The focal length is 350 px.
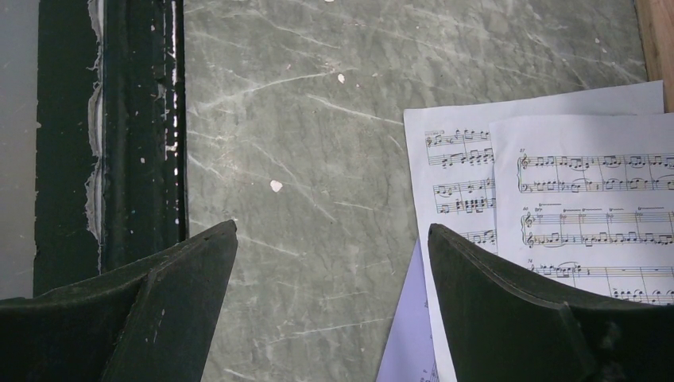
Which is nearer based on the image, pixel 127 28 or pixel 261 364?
pixel 261 364

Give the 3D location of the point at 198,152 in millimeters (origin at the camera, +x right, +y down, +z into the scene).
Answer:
(-120, -31, 285)

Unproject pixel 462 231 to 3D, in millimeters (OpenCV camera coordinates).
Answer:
(94, 33, 271)

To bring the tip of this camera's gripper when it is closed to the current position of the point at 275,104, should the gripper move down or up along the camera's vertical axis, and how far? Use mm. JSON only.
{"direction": "up", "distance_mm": 90}

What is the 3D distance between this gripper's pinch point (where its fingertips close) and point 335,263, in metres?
0.130

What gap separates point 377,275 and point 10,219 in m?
0.297

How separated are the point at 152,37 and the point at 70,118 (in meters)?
0.096

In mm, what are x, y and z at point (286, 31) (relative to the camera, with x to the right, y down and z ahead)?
(-50, -138, 300)

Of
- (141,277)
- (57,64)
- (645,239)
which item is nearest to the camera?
(141,277)

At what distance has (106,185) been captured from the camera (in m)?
0.279

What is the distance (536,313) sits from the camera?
6.6 cm

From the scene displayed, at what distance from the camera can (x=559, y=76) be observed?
29.5 centimetres

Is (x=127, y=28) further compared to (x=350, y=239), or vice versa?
(x=127, y=28)

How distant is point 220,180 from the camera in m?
0.282

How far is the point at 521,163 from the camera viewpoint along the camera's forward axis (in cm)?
27.6

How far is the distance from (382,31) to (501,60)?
0.106m

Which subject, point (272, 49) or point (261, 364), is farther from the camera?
point (272, 49)

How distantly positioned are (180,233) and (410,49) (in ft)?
0.807

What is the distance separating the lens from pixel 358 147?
0.937 feet

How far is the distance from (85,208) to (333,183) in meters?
0.200

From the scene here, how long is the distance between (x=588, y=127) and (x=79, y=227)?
1.368ft

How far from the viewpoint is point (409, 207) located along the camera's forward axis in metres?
0.279

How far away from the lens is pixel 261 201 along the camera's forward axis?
0.280 m

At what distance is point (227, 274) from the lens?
0.465 feet

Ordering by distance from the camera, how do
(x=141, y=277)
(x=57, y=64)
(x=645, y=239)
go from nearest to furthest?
(x=141, y=277)
(x=645, y=239)
(x=57, y=64)

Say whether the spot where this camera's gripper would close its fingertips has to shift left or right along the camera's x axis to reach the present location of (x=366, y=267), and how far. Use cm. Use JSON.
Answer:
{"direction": "right", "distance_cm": 2.4}

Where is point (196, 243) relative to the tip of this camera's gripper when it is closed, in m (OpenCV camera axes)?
(-0.044, -0.001, -0.033)
